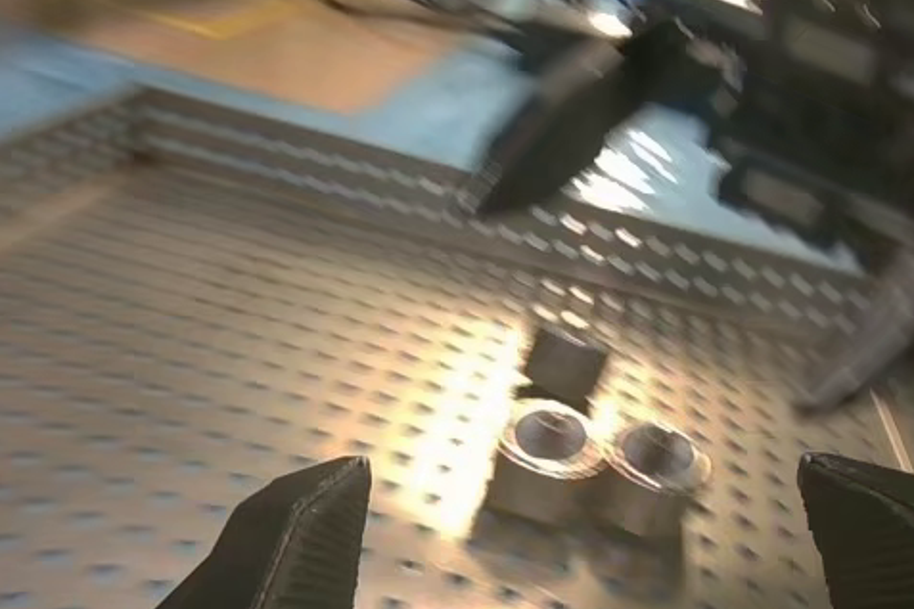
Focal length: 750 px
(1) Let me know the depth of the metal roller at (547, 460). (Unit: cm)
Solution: Roughly 24.3 cm from the viewpoint.
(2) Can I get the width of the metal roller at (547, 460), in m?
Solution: 0.032 m
